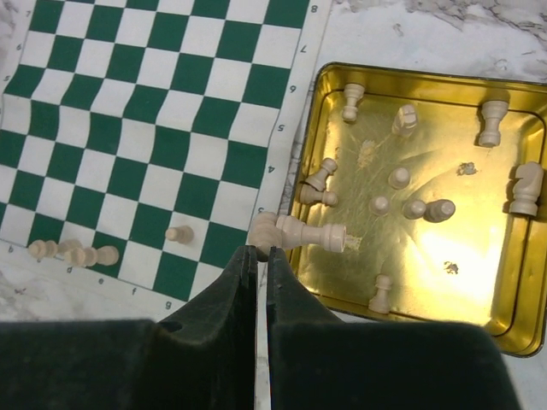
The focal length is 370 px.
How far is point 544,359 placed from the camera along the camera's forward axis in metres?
0.261

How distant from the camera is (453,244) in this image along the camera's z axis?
0.917 ft

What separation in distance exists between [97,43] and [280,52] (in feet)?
0.629

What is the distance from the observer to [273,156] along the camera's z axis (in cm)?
31.8

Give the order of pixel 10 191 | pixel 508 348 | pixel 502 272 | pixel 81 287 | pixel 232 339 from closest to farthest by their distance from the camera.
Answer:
pixel 232 339 < pixel 508 348 < pixel 502 272 < pixel 81 287 < pixel 10 191

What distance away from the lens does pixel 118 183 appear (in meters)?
0.353

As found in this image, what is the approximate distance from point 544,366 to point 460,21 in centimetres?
27.0

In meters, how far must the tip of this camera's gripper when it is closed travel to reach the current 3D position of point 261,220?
0.025

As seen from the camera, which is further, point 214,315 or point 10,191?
point 10,191

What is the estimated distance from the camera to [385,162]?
0.297 metres

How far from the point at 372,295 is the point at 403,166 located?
0.346 ft

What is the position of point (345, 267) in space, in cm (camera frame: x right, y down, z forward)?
(5.8, 5.0, 29.7)

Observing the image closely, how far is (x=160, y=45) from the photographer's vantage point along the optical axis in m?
0.357

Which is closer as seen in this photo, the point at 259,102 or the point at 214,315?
the point at 214,315

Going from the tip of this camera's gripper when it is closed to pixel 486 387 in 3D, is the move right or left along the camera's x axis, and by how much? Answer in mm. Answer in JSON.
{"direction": "right", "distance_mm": 21}

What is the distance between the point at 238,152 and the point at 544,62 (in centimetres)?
25.0

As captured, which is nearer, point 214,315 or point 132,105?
point 214,315

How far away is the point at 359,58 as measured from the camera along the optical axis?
312 millimetres

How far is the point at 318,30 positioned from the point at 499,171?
7.41 inches

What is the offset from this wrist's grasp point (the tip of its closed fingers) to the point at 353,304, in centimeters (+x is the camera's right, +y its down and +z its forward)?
(6.7, 5.9, 14.2)

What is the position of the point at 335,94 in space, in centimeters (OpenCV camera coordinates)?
(5.2, -9.2, 30.9)

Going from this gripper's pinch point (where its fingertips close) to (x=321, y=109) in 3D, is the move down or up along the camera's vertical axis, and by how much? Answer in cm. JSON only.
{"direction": "up", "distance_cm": 9.8}

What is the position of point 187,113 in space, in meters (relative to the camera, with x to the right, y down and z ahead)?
(-0.078, -0.084, 0.339)

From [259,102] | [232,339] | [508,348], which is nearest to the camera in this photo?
[232,339]

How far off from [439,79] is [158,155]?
0.798 ft

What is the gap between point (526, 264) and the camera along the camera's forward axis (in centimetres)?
25.7

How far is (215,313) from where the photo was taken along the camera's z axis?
0.265 ft
